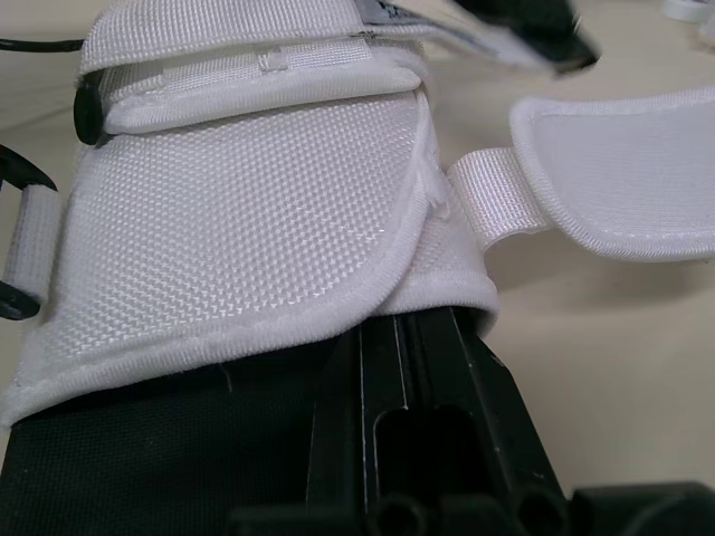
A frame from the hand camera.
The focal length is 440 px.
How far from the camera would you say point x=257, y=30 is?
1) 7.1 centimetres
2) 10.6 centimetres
2
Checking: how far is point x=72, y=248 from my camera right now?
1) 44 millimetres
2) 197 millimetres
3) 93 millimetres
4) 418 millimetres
3
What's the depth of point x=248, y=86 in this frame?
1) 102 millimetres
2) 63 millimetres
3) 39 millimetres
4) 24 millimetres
1
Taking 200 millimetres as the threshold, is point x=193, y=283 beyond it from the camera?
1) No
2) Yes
1
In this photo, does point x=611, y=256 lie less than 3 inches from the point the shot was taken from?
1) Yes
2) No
2
